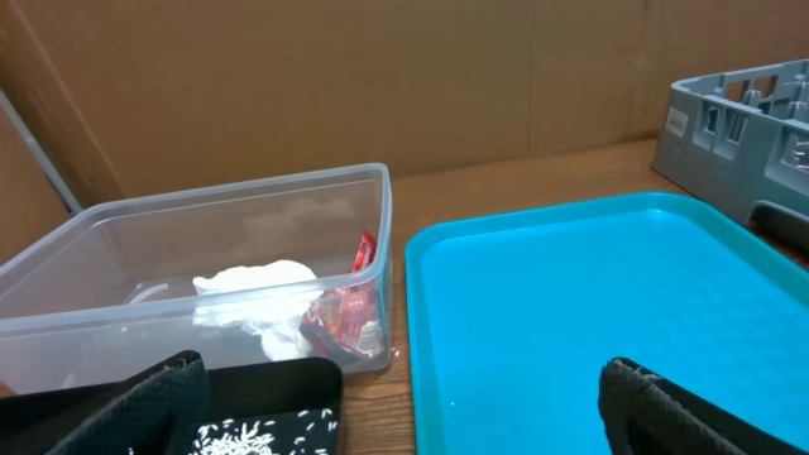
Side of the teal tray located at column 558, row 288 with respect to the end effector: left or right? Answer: Right for the teal tray located at column 558, row 288.
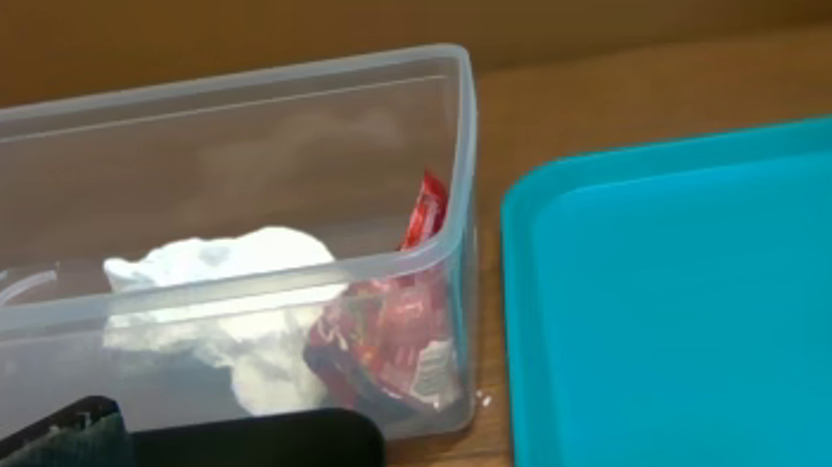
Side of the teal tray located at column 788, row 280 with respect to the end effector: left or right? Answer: Right for the teal tray located at column 788, row 280.
